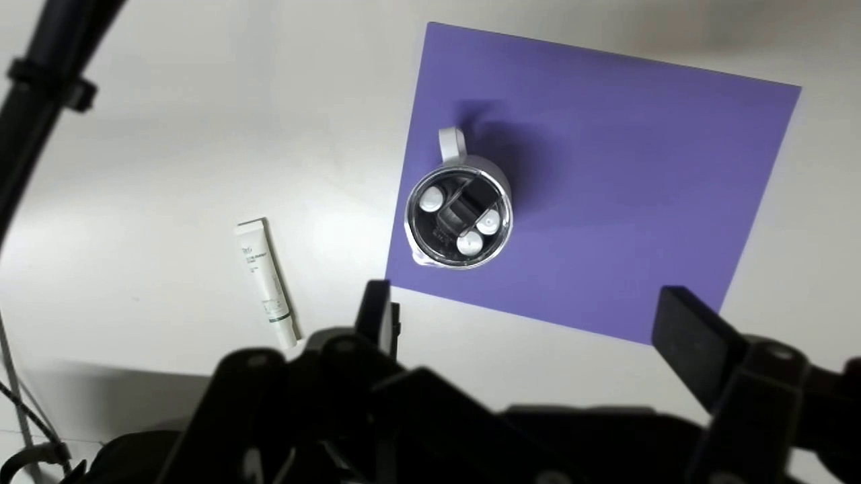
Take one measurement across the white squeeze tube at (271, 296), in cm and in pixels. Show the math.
Actual size: about 14.2 cm
Opposite edges: (247, 222), (288, 347)
Size in the image = sqrt((288 - 247)^2 + (347 - 222)^2) = 132 px
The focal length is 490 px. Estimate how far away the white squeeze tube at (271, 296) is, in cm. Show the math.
Depth = focal length * actual size / size in the image = 490 * 14.2 / 132 = 52.7 cm
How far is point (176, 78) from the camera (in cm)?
49.4
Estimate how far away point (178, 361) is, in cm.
58.7
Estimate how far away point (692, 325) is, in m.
0.139
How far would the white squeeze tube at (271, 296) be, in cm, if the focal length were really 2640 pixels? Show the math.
Depth = focal length * actual size / size in the image = 2640 * 14.2 / 132 = 284.0 cm
